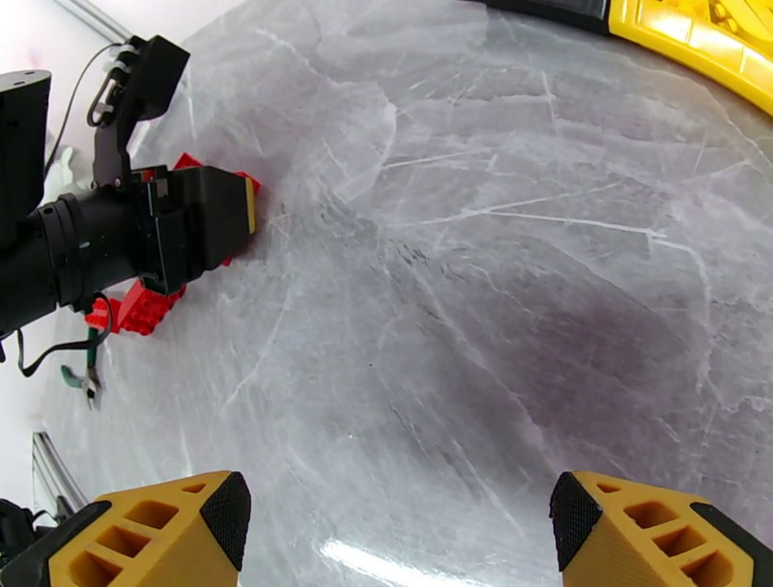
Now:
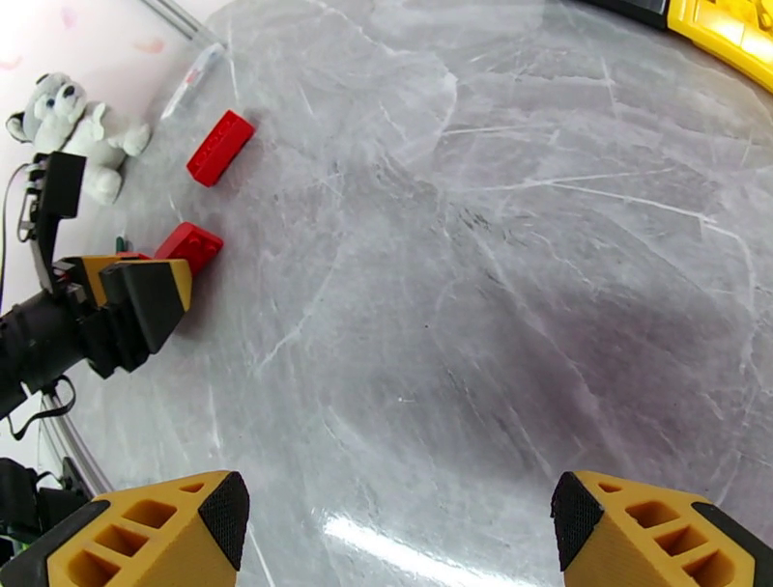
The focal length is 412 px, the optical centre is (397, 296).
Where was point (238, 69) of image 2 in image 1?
[196, 107]
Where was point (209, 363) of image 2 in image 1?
[179, 404]
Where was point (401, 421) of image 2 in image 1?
[353, 457]
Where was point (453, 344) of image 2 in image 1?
[397, 381]
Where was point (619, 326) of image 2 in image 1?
[562, 355]
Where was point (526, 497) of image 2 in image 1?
[476, 527]
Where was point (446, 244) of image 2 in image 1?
[387, 282]
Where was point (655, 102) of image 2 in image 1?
[599, 114]
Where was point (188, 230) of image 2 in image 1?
moved
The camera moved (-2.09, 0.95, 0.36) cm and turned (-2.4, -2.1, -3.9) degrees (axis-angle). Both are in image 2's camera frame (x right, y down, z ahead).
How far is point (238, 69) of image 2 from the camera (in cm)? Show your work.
In image 1: (196, 107)
Lens distortion: too large to triangulate
Depth by eye ≈ 37.9 cm
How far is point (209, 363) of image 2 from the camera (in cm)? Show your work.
In image 1: (179, 404)
Lens distortion: too large to triangulate
Depth by eye ≈ 25.4 cm
